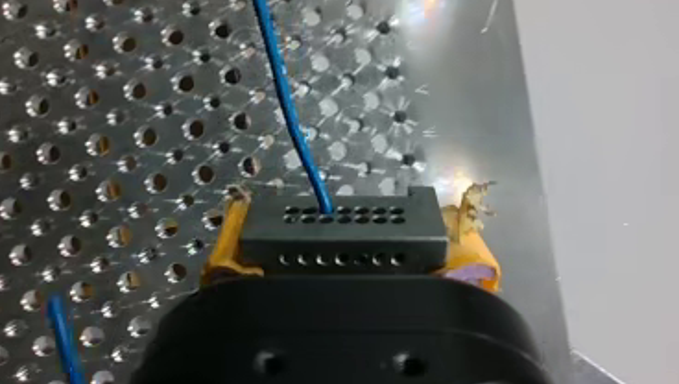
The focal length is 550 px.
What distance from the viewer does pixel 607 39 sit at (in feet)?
0.891

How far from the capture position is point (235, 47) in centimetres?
23.5

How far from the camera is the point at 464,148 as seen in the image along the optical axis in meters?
0.252

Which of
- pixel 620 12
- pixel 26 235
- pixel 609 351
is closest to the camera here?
pixel 26 235

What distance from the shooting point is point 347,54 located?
0.241 m

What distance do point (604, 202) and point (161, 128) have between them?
218mm

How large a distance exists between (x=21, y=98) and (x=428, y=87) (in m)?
0.172

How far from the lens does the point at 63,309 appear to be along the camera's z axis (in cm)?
23.6

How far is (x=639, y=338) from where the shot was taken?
11.55 inches

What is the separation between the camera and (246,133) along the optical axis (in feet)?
0.781

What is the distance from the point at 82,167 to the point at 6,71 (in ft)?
0.159

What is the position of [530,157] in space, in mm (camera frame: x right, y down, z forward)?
(88, -16, 256)

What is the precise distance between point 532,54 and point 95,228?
21.8cm

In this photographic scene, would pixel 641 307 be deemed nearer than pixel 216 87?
No

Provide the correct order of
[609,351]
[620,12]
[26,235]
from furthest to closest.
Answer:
[609,351], [620,12], [26,235]

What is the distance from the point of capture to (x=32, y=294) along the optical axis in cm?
23.5

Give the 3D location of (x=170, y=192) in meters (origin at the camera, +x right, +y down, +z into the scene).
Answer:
(-0.072, 0.000, 0.237)

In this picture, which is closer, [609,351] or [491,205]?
[491,205]

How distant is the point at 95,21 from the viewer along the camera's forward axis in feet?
0.749

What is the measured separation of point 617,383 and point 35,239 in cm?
29.3

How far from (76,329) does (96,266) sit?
0.028 meters

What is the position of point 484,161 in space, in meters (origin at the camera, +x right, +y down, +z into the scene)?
(0.067, -0.014, 0.253)
